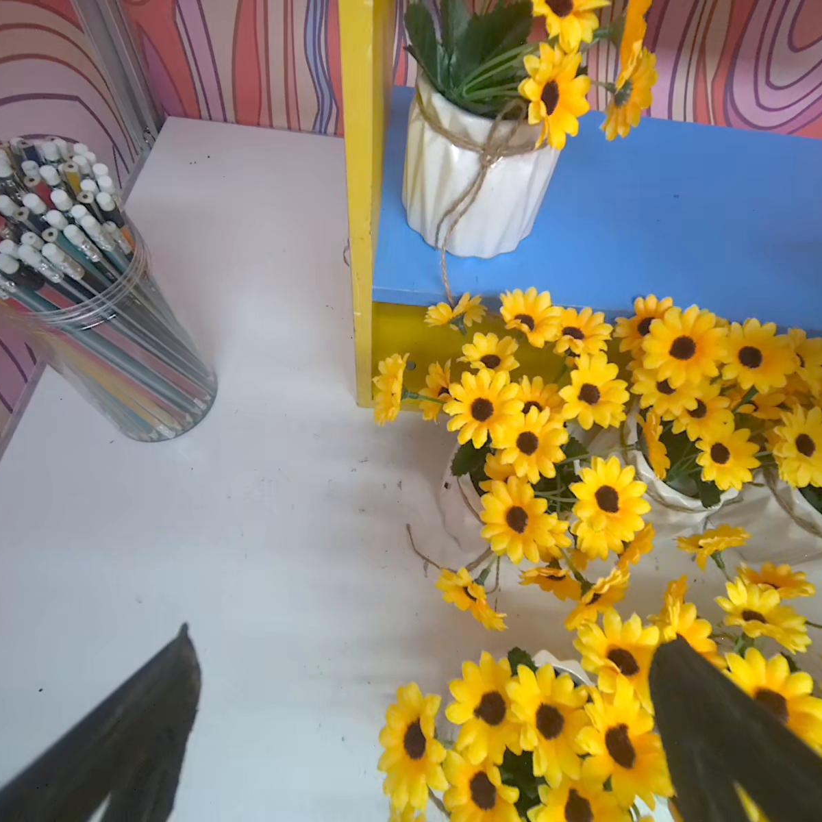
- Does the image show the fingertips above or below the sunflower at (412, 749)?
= above
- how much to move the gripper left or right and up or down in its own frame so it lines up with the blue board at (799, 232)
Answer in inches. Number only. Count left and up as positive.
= [-10.7, 1.7]
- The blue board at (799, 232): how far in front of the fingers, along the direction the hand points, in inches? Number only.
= 11.2
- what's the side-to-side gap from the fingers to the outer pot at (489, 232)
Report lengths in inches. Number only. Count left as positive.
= -1.6
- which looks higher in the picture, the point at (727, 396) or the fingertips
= the point at (727, 396)
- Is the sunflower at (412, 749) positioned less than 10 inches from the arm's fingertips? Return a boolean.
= true
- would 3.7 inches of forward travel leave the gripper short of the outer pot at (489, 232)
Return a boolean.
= true
